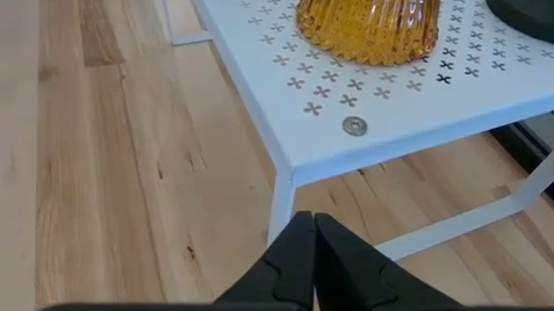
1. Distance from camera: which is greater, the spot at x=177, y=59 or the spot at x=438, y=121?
The spot at x=177, y=59
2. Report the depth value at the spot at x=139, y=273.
26 centimetres
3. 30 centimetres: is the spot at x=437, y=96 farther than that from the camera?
Nope
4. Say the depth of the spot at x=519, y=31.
19 centimetres
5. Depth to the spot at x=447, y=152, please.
35 centimetres
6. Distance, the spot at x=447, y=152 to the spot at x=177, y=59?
29 centimetres
